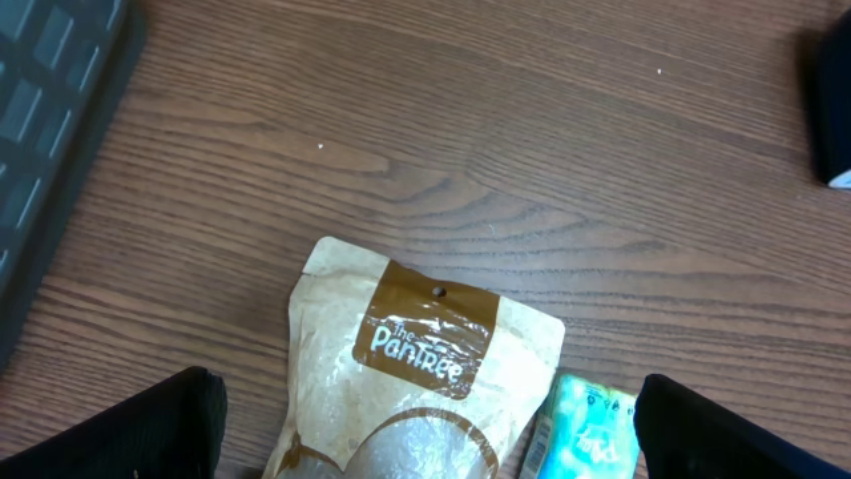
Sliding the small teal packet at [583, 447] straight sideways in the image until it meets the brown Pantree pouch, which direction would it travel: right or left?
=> Left.
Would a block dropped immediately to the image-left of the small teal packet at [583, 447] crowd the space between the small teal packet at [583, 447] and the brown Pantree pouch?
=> Yes.
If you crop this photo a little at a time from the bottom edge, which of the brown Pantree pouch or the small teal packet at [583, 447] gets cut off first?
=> The small teal packet.
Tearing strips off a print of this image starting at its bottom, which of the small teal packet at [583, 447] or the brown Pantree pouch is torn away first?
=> The small teal packet.
